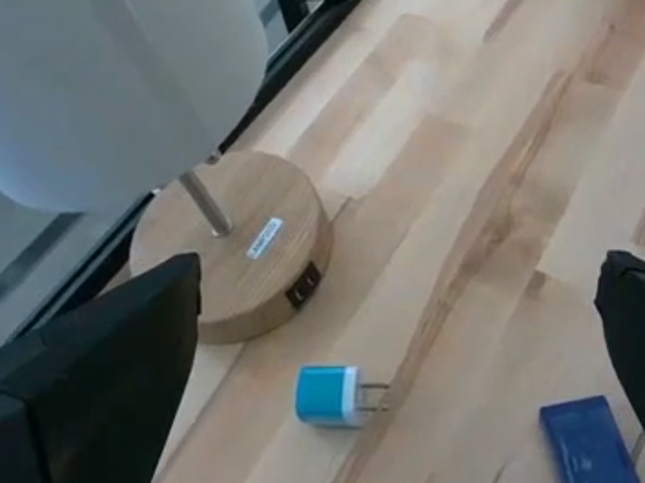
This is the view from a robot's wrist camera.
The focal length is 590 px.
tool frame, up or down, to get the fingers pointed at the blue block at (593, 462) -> In the gripper frame, pointing straight at the blue block at (593, 462) requires the gripper to move down.
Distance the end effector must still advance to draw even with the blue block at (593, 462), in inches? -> Depth-wise, along the approach, the blue block at (593, 462) lies in front of the fingers by 5.0 inches.
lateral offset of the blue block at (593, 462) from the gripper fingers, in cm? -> The arm's lateral step to align the jaws with the blue block at (593, 462) is 11.1 centimetres to the right.
